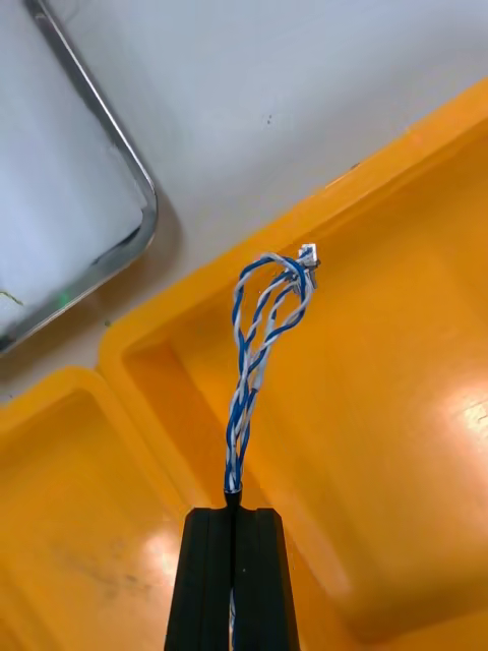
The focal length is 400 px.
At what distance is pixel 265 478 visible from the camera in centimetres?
31.1

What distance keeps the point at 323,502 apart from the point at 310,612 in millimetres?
77

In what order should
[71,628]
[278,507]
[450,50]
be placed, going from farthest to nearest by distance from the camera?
[71,628], [278,507], [450,50]

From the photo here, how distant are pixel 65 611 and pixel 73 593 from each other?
0.078ft

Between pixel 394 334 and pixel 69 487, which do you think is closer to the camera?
pixel 394 334

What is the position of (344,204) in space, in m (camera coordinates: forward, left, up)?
(0.205, -0.056, 0.061)

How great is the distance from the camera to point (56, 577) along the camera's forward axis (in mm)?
366

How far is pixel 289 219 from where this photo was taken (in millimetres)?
211

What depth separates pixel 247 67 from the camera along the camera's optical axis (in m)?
0.26

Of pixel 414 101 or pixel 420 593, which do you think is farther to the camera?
pixel 420 593

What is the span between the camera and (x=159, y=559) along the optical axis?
34.2 centimetres

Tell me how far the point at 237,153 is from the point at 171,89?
0.06 metres

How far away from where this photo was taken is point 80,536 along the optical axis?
0.35 m

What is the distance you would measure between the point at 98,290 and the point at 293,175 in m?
0.17

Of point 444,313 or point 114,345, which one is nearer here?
point 114,345

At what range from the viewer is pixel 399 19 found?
0.24m

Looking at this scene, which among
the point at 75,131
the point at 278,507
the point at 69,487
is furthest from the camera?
the point at 69,487

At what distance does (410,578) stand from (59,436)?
0.30 meters

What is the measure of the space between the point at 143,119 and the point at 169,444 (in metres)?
0.22

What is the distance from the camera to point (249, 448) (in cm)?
30.8

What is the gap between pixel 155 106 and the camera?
0.28 m

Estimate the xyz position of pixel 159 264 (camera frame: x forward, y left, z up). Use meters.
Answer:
(0.300, 0.057, 0.045)

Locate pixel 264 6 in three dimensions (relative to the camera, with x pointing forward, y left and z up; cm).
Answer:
(25.4, -1.9, 20.4)
